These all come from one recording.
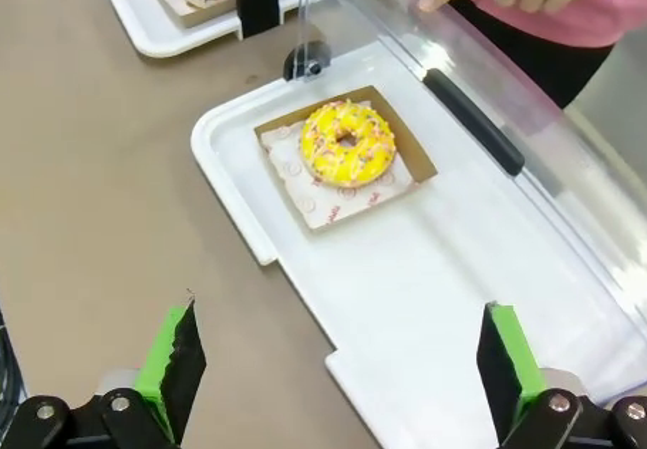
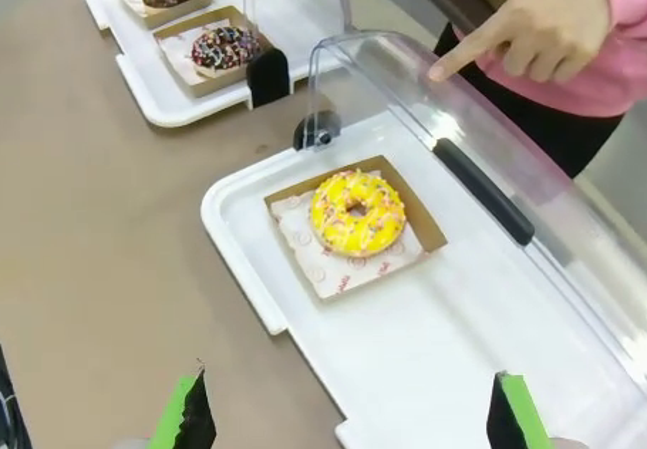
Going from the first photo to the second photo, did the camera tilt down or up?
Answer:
up
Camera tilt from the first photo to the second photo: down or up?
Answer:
up
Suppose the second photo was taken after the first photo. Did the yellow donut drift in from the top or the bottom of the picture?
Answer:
the top
